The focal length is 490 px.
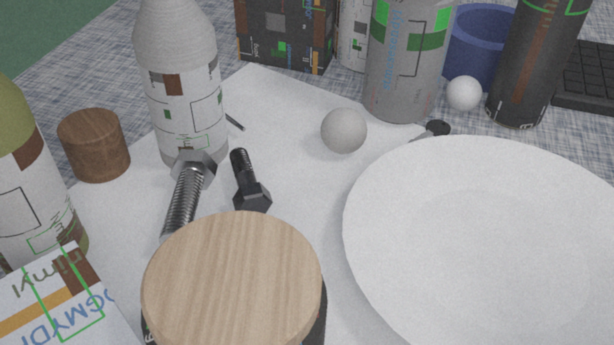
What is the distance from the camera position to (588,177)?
37.7 cm

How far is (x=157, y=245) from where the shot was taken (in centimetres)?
35.0

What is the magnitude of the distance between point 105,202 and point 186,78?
0.390ft

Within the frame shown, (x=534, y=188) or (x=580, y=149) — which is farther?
(x=580, y=149)

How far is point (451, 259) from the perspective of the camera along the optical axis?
1.116ft

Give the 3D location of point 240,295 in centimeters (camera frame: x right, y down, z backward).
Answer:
(-2.9, 5.3, -21.3)

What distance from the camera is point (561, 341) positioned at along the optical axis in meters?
0.29

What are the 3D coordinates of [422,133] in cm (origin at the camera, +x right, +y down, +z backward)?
(10.4, -3.5, -44.2)

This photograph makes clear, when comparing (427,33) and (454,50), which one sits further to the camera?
(454,50)

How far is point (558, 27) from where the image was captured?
1.251ft

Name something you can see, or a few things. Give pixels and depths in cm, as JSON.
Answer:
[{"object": "cylinder", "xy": [94, 145], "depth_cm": 36.8}, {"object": "bolt", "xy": [188, 188], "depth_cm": 35.7}, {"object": "ball", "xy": [343, 130], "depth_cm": 39.7}]

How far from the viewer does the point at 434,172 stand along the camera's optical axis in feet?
1.29

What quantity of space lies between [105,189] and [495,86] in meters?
0.35

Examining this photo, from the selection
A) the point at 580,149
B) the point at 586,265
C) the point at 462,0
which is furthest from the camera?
the point at 462,0

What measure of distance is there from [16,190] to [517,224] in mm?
332

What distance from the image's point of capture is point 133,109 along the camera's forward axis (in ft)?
1.54

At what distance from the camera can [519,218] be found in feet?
1.21

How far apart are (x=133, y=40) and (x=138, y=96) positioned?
15.4cm
